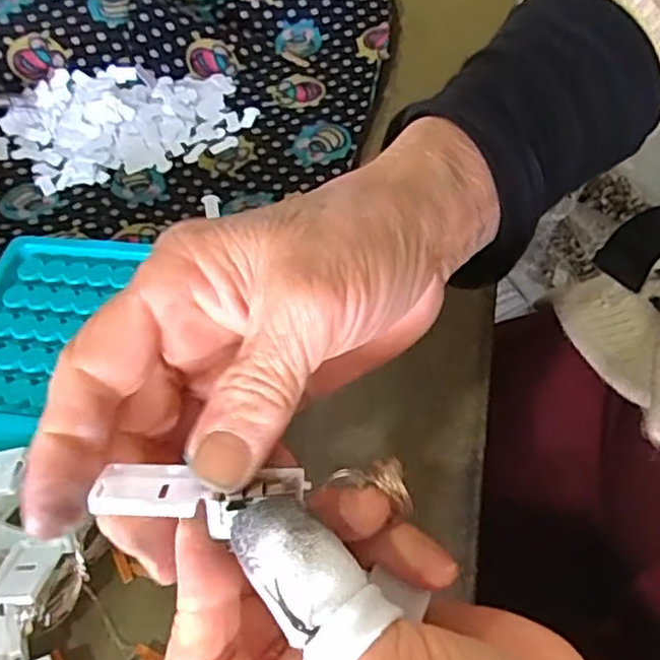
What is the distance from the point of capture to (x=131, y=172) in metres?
0.405

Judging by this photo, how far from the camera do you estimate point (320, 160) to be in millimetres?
390

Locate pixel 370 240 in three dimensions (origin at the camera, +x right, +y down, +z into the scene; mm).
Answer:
(12, -25, 195)

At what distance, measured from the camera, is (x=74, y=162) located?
40.9cm

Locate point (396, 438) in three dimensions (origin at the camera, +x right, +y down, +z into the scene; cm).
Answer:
(3.1, 4.8, 29.7)

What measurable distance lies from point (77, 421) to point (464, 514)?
0.507 ft

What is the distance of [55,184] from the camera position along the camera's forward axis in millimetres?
405

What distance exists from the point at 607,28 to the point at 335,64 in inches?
7.93

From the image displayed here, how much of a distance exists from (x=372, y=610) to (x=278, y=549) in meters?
0.028

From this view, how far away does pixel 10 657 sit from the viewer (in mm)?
247

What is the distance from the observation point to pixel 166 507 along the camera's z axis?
183 mm

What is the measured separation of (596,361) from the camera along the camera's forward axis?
34.6cm

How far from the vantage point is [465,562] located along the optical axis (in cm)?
26.0

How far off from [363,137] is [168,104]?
0.124 metres

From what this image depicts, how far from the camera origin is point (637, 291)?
0.384 metres

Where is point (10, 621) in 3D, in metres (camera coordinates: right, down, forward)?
(-0.112, 0.105, 0.251)

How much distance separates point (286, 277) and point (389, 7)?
340mm
